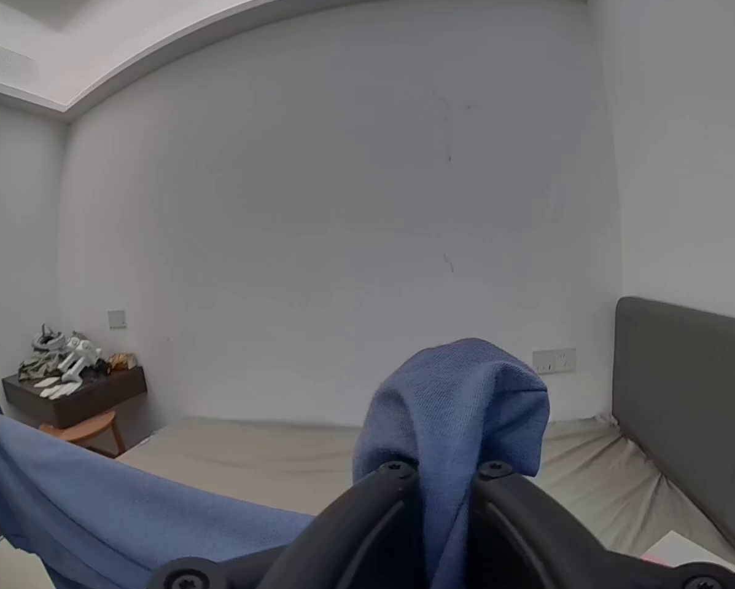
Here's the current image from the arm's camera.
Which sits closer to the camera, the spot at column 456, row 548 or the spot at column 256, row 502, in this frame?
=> spot at column 456, row 548
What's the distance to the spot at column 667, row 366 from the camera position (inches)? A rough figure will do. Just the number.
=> 28
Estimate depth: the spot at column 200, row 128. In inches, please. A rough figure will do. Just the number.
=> 58
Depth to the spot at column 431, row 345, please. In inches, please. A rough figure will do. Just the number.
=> 51
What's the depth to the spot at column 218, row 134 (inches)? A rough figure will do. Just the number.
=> 57
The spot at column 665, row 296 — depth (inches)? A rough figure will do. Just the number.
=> 31
